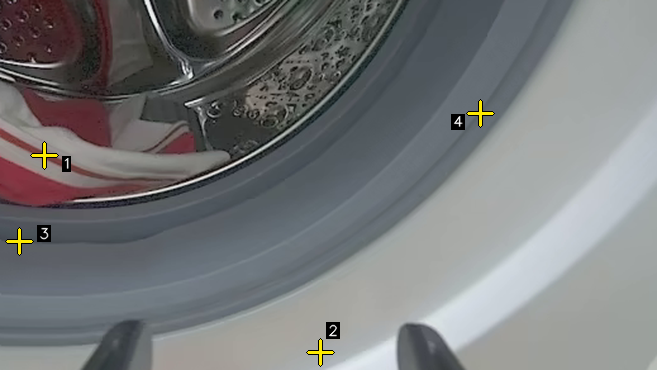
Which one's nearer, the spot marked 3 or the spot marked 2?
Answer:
The spot marked 3.
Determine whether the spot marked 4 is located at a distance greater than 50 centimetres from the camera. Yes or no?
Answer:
No.
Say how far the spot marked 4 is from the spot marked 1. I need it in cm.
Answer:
18 centimetres.
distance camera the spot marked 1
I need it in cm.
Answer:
27 centimetres.
